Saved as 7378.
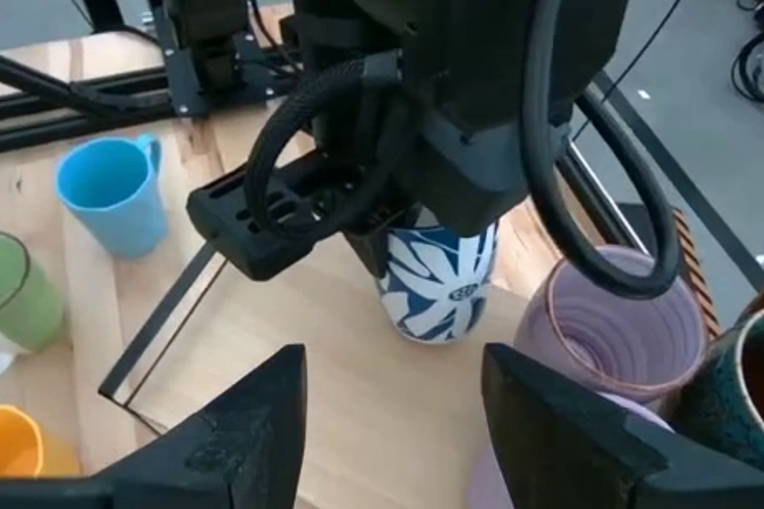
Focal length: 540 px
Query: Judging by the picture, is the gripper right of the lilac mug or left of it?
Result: left
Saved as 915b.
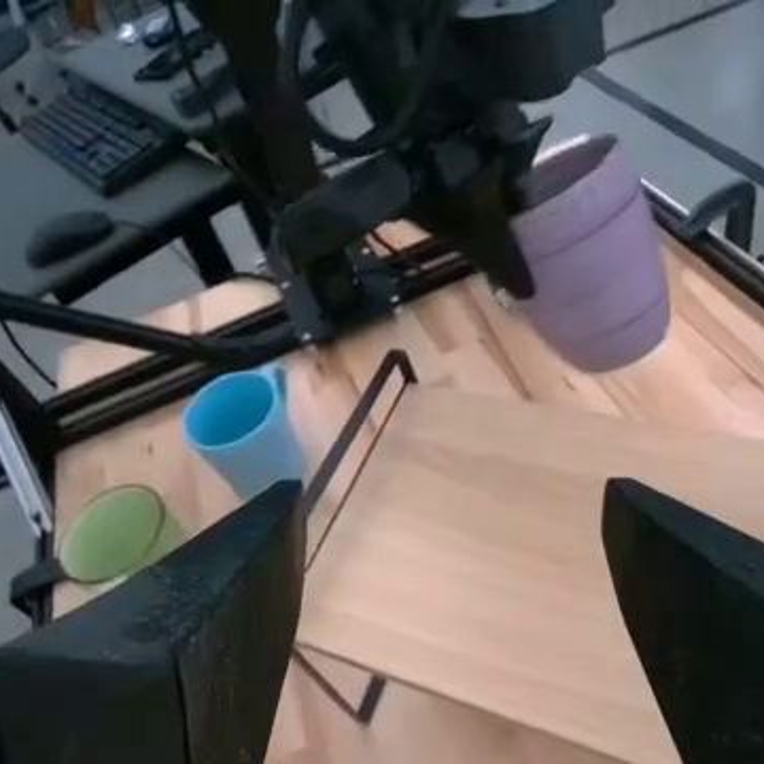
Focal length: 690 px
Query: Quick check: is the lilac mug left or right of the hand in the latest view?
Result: right
